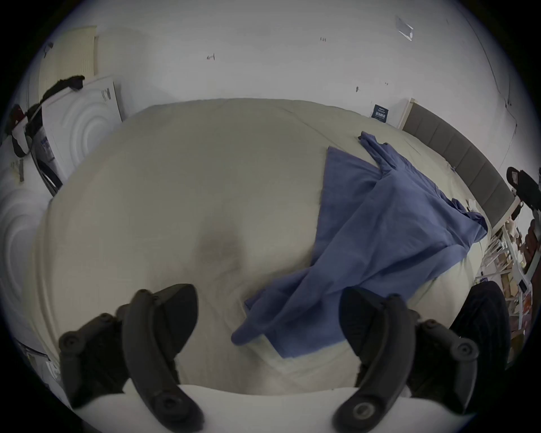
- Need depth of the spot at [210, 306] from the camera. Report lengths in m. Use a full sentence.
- The spot at [210, 306] lies at roughly 0.122 meters from the camera.
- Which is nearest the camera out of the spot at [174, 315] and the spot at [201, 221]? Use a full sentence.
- Comparing the spot at [174, 315] with the spot at [201, 221], the nearer to the camera is the spot at [174, 315].
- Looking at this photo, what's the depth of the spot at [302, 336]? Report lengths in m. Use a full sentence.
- The spot at [302, 336] sits 0.108 meters from the camera.
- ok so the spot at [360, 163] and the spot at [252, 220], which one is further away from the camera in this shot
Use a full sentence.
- Of the spot at [360, 163] and the spot at [252, 220], the more remote from the camera is the spot at [360, 163].
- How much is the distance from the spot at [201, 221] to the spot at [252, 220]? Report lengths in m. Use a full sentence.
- The distance separating the spot at [201, 221] and the spot at [252, 220] is roughly 0.061 meters.
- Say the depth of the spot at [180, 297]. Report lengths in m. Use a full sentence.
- The spot at [180, 297] sits 0.074 meters from the camera.
